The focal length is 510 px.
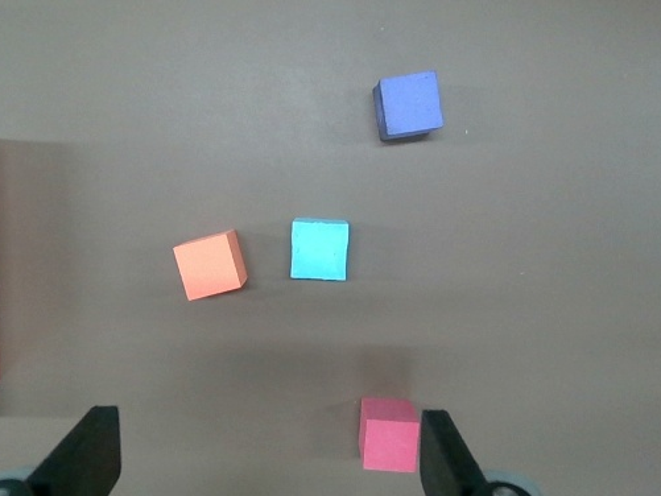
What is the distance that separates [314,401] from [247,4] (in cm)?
47.3

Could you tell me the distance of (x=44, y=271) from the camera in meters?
0.60

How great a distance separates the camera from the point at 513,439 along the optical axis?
2.111ft

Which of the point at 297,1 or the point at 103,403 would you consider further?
the point at 103,403

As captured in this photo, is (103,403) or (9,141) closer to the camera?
(9,141)

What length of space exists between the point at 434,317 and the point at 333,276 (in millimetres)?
150

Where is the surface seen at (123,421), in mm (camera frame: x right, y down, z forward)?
(-256, 214, 624)

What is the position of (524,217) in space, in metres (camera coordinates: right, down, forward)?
(0.226, -0.037, 0.607)

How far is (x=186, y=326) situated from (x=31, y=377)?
0.21 m

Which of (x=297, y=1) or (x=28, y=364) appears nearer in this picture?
(x=297, y=1)

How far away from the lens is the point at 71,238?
0.59 meters

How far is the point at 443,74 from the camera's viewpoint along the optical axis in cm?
58.1

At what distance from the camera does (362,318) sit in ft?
2.02

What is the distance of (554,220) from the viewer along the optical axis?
60.8cm

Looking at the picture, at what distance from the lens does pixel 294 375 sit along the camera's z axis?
62.3 cm

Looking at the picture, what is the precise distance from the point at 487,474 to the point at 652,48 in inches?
20.91

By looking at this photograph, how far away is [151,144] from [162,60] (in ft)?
0.32

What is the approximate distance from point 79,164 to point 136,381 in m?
0.27

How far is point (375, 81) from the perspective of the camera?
57.9 centimetres

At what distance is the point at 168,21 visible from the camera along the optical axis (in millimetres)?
562

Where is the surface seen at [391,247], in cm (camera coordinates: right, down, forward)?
(7.0, -0.1, 60.6)
